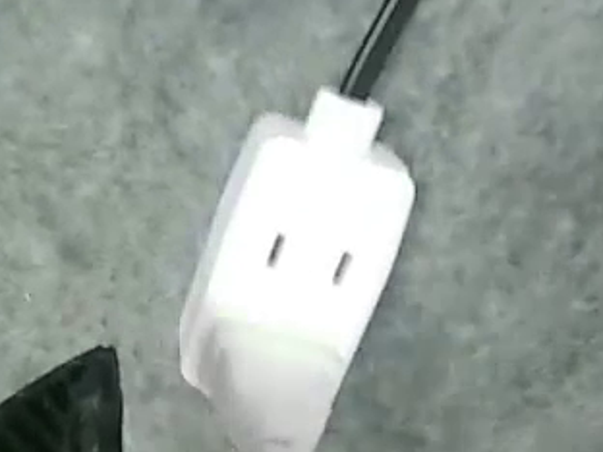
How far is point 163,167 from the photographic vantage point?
6.59 inches

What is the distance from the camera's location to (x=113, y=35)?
0.509ft

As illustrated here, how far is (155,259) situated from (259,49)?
4.7cm

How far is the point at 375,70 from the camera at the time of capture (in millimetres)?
164

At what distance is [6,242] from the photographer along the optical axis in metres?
0.168

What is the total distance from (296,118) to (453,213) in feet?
0.128

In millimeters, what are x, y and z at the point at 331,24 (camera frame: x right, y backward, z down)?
(5, -161, -36)

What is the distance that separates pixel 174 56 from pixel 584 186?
0.279 feet

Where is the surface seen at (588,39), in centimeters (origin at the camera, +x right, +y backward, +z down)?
(5.2, -17.0, -3.4)

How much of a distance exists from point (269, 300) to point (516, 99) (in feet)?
0.200

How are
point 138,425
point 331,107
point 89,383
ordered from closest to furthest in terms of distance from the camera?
point 89,383
point 331,107
point 138,425

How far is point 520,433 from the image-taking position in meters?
0.208

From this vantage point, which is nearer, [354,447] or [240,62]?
[240,62]

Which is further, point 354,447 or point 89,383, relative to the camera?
point 354,447

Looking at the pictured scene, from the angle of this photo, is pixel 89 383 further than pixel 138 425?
No

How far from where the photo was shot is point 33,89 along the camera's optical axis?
0.157 m

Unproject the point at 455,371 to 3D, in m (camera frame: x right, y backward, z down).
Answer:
(0.033, -0.199, 0.032)

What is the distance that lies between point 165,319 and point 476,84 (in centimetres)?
7.7

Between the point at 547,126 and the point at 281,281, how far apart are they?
6.1cm

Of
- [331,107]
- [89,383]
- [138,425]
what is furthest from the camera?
[138,425]

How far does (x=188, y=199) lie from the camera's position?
6.74 inches

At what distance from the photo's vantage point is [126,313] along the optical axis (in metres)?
0.180

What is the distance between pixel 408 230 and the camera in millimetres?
182
